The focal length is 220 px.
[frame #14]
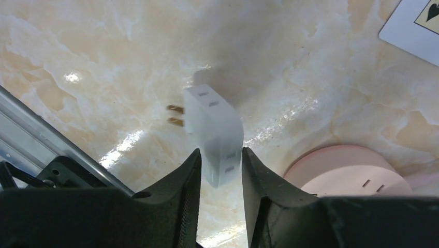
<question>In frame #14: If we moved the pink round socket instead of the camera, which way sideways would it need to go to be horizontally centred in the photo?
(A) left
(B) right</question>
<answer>A</answer>
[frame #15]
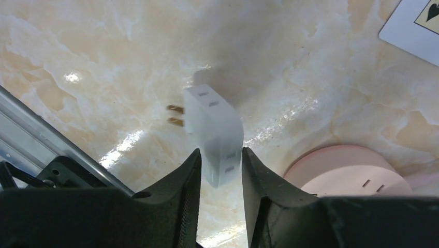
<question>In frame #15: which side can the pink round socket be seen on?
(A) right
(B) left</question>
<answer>A</answer>
